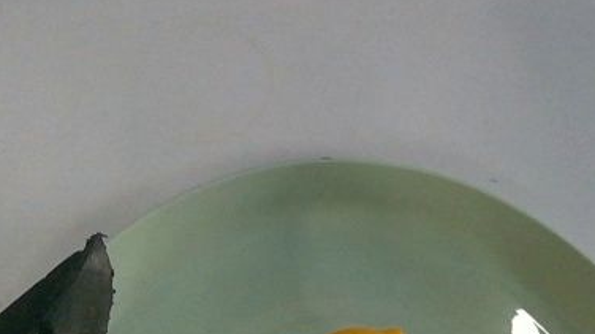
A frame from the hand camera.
Prompt: The pale green plate right of the gripper? Reply YES or NO.
Response: NO.

Prompt: Tell me the along-axis distance from the gripper's tips to the pale green plate.
Response: 7.1 cm.

